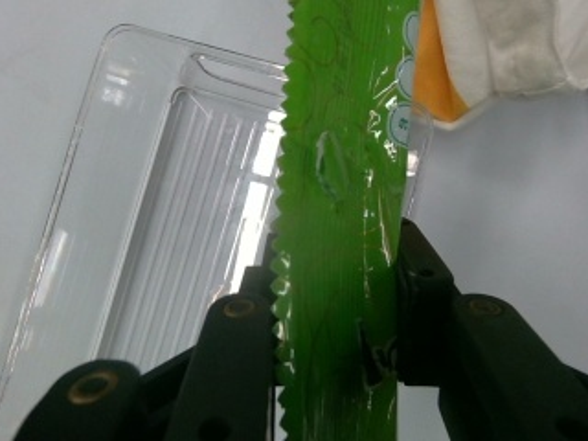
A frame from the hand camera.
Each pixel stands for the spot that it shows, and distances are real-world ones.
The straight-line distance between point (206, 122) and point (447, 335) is 21.7 cm.
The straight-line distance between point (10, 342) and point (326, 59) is 28.8 cm.
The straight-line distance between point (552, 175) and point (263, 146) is 18.4 cm.
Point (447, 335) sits 7.5 cm from the camera.
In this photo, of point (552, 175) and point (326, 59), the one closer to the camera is point (326, 59).
